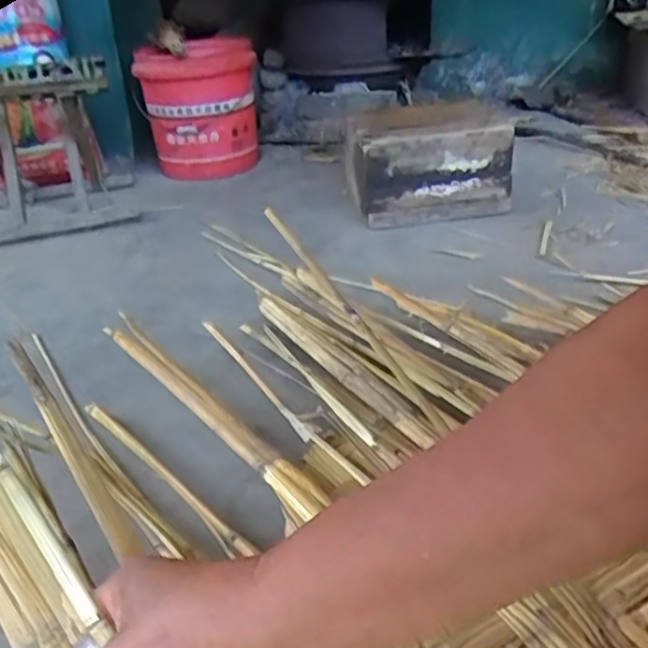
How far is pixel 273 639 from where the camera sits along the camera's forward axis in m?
0.252

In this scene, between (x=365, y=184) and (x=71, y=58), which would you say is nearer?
(x=365, y=184)

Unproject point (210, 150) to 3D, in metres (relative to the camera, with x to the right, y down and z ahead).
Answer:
(-0.257, -0.392, 1.553)

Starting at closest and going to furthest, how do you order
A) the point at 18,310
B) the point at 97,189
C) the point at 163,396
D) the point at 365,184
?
the point at 163,396 → the point at 18,310 → the point at 365,184 → the point at 97,189

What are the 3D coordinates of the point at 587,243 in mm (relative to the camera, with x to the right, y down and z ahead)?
(414, -126, 1082)

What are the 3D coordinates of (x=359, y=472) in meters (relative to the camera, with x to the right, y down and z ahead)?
(0.029, 0.125, 0.578)

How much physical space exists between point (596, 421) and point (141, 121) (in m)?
1.785

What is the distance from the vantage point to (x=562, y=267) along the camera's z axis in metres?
0.989

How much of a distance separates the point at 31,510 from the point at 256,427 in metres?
0.403

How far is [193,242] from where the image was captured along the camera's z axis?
3.999 feet

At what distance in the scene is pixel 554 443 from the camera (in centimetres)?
24.6

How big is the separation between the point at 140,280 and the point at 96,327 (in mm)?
164

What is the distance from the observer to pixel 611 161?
1.440 metres

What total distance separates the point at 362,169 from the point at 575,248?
1.221 feet

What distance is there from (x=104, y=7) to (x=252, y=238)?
69.9 centimetres

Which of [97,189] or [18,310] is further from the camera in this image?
[97,189]

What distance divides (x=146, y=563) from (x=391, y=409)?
368 millimetres

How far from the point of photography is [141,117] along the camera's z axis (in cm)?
186.3

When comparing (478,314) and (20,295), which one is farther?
(20,295)

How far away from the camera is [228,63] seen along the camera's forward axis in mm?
1518

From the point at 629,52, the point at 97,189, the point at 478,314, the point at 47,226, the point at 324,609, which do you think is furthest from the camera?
the point at 629,52

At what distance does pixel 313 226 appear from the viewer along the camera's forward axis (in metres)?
1.245

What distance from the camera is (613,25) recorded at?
6.797 ft
